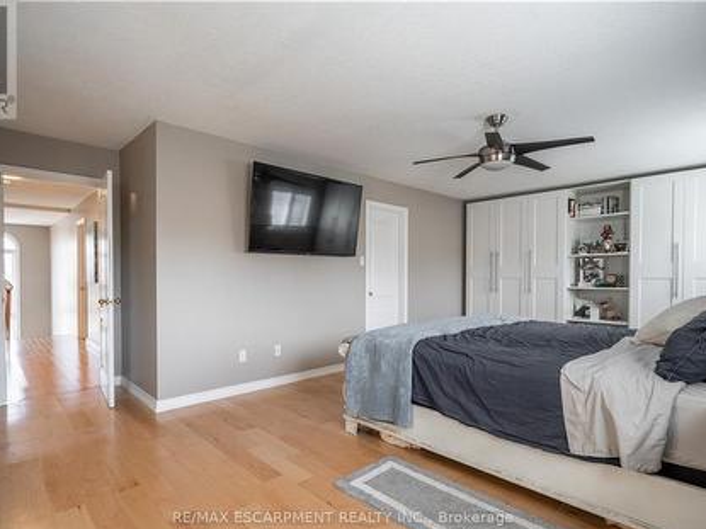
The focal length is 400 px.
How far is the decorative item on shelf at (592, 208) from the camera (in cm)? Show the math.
Edges: (578, 209), (603, 208)
Physical size ≈ 31.8 cm
Size in the image = √((603 − 578)² + (209 − 208)²) = 25 px
Distance from the camera = focal length × physical size ÷ size in the image = 400 × 31.8 ÷ 25 = 508.8 cm
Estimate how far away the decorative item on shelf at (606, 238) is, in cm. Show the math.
Edges: (605, 224), (606, 252)
Physical size ≈ 35.7 cm
Size in the image = √((606 − 605)² + (252 − 224)²) = 28 px
Distance from the camera = focal length × physical size ÷ size in the image = 400 × 35.7 ÷ 28 = 510.0 cm
